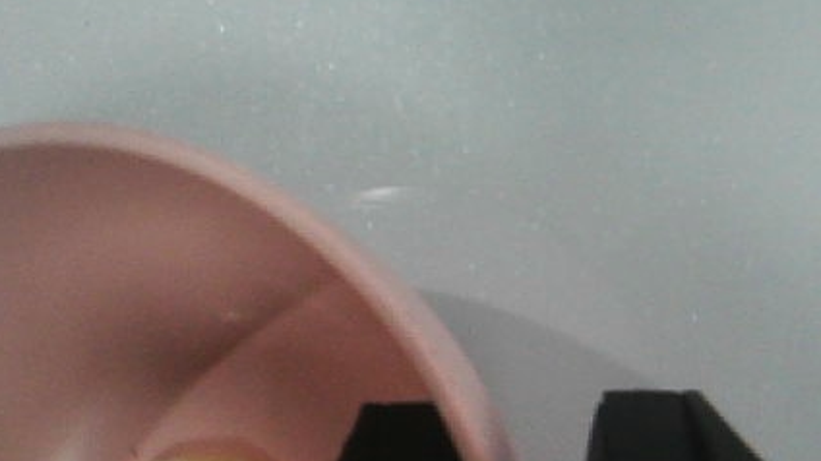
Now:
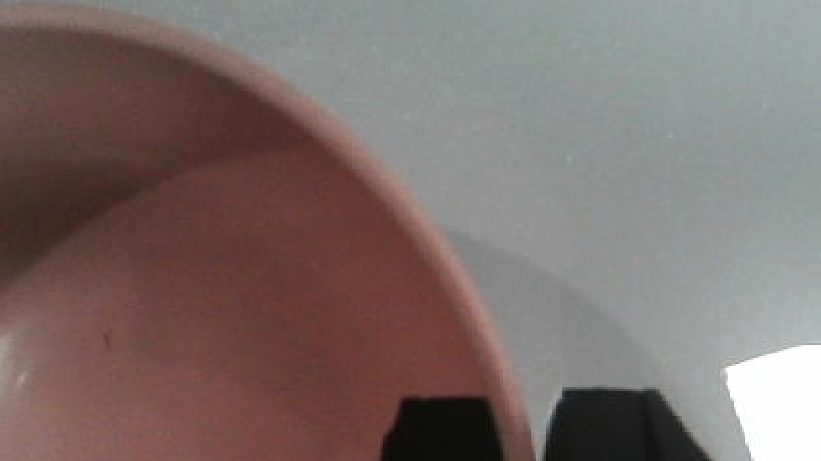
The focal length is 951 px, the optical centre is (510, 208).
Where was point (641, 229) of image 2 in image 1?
[580, 368]
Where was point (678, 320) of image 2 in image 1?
out of view
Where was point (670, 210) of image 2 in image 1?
[606, 342]
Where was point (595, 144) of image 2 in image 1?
[518, 286]
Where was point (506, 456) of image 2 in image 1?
on the gripper
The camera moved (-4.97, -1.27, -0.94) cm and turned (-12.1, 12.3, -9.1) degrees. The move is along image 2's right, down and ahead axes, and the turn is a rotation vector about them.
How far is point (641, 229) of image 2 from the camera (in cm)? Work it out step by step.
Same point in image 1: (580, 368)
Lens distortion: small
Without the rotation = (580, 368) rotated by (12.1, -12.3, 9.1) degrees = (365, 159)
Parallax in x = 365 − 641 = -276 px
Pixels from centre = 365 − 510 = -145 px
Depth = (focal length × move right − pixels from centre × move ahead) / parallax = (951 × (-4.97) − (-145) × (-0.94)) / (-276) = (-4726.47 − 136.3) / (-276) = -4862.77 / (-276) = 17.6 cm
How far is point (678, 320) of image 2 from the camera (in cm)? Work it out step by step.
Same point in image 1: out of view, so can't triangulate
Depth ≈ 17.8 cm
